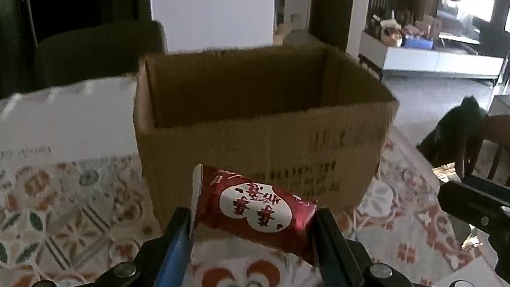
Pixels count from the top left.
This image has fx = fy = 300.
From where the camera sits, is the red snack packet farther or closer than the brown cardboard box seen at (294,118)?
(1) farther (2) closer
2
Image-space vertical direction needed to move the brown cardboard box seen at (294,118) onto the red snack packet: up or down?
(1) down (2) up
1
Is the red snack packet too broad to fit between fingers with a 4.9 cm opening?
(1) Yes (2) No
2
